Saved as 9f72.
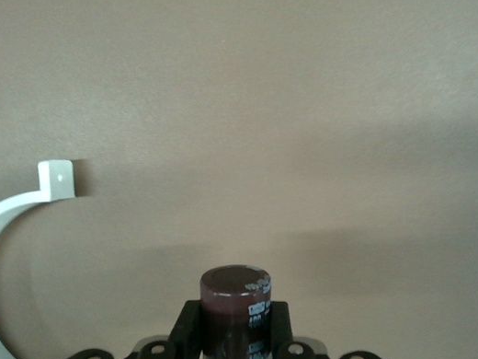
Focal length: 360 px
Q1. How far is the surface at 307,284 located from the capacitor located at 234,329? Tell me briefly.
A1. Estimated: 11.6 centimeters.

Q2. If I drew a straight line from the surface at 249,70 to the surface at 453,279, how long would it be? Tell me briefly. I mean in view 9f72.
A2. Around 19.4 centimeters, point to point.

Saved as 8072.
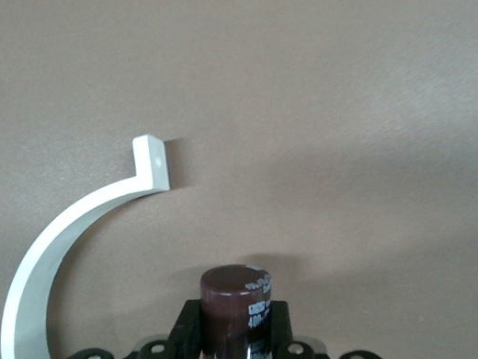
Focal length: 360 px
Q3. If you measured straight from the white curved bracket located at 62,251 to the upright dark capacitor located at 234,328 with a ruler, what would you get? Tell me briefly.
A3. About 10.3 centimeters apart.

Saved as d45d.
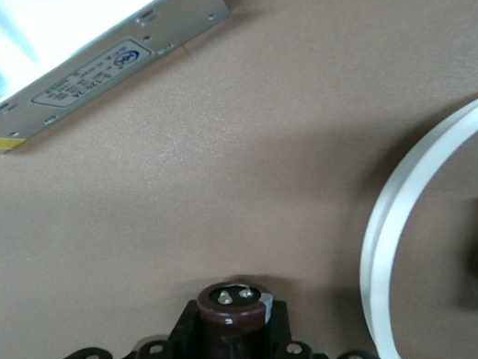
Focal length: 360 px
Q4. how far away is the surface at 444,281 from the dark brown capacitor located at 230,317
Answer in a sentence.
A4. The distance is about 9.5 centimeters.

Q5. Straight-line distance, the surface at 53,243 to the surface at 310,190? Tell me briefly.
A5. Just about 12.9 centimeters.

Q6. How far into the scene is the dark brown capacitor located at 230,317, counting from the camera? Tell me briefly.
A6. Somewhere near 13.0 centimeters.

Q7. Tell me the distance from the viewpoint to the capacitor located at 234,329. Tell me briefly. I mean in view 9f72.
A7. Roughly 13.5 centimeters from the viewpoint.

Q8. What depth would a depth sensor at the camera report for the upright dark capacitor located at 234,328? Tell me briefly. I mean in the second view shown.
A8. Roughly 13.4 centimeters.

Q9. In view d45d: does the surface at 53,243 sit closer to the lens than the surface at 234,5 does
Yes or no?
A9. no

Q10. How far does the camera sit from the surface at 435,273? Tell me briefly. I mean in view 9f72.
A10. Looks like 23.0 centimeters.

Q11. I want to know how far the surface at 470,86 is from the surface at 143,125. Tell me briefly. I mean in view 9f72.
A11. Estimated: 20.8 centimeters.

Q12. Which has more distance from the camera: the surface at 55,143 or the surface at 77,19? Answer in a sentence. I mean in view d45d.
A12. The surface at 55,143 is further away.

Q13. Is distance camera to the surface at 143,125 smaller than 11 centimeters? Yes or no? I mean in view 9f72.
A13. no

